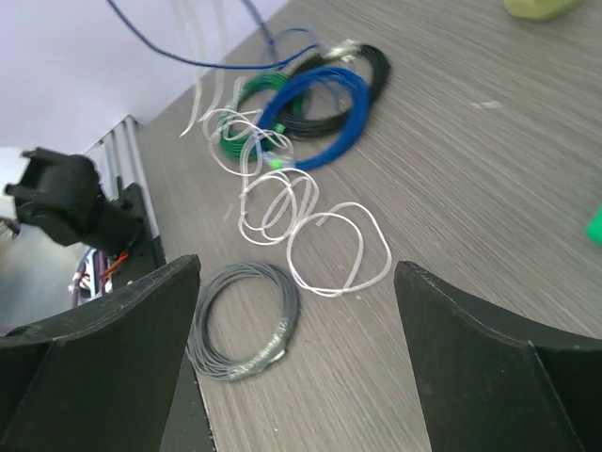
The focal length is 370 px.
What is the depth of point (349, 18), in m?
0.505
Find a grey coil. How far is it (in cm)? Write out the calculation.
Position in the image: (210, 363)
Opposite edges: (229, 380), (259, 262)
Size in pixels = sqrt((259 - 229)^2 + (380 - 262)^2) = 122 px
Physical size: about 11.1 cm
Distance = focal length * physical size / size in pixels = 370 * 11.1 / 122 = 33.7 cm
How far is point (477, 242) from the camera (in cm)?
28.5
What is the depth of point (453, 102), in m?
0.357
